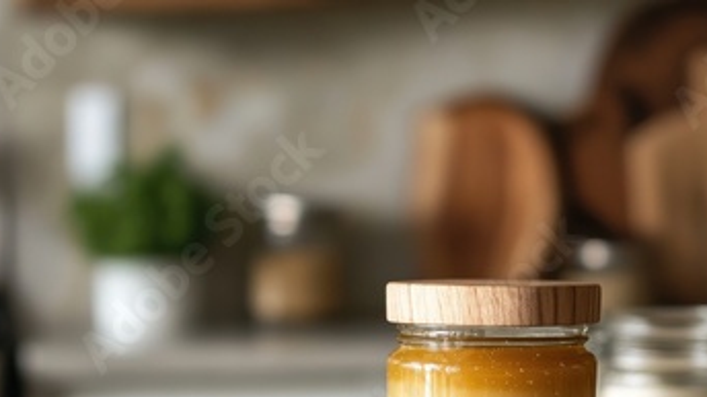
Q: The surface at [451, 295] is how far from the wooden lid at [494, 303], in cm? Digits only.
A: 1.7
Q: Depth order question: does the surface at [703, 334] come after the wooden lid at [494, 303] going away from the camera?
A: Yes
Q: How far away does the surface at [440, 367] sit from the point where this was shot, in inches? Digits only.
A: 33.8
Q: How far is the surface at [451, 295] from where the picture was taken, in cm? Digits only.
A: 84.9
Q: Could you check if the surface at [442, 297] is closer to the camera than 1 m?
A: Yes
